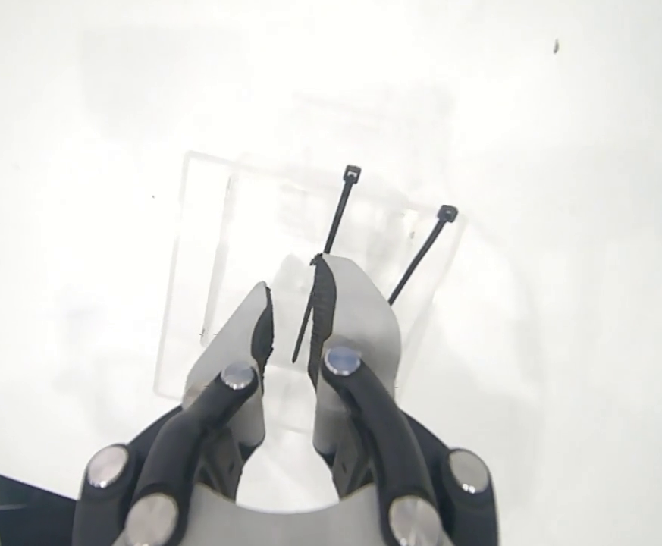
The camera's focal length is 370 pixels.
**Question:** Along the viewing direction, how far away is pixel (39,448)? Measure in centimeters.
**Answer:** The depth is 17.5cm.

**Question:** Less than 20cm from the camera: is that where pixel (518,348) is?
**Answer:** Yes.

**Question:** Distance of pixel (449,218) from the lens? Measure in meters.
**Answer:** 0.107m.

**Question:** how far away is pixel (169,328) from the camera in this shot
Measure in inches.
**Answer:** Approximately 6.3in.

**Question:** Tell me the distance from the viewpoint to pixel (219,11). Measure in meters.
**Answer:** Roughly 0.136m from the viewpoint.

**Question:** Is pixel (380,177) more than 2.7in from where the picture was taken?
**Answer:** Yes.

